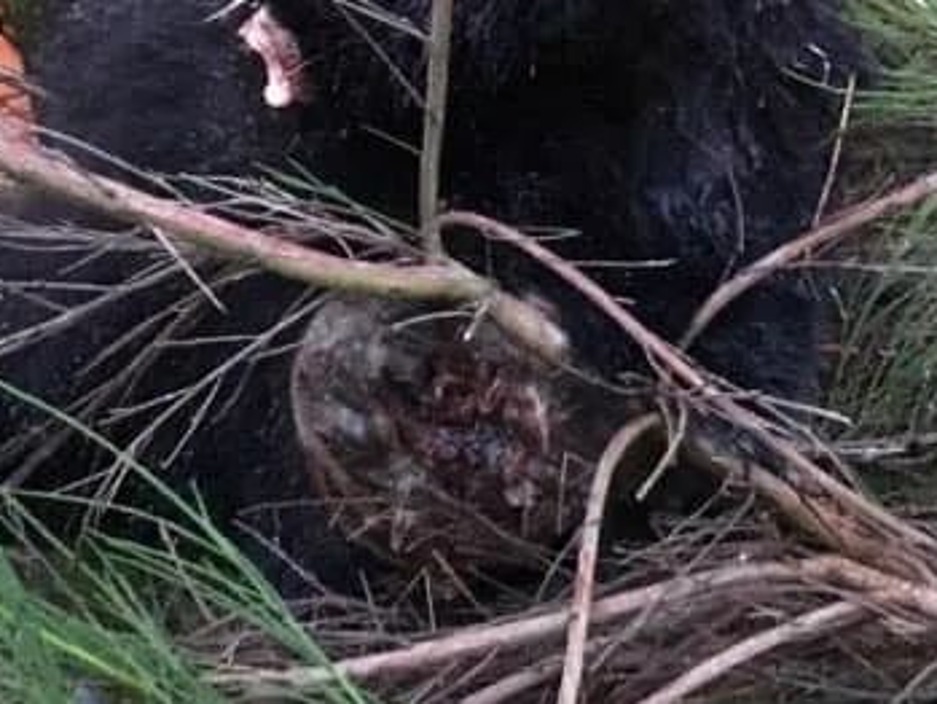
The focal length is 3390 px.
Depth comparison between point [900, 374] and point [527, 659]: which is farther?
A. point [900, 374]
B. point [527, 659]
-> A. point [900, 374]
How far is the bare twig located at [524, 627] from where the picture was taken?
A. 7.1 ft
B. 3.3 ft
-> A. 7.1 ft
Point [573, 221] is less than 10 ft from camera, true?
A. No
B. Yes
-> B. Yes
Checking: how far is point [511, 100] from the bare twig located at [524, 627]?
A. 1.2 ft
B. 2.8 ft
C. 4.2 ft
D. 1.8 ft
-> A. 1.2 ft
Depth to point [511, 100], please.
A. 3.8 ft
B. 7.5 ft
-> B. 7.5 ft
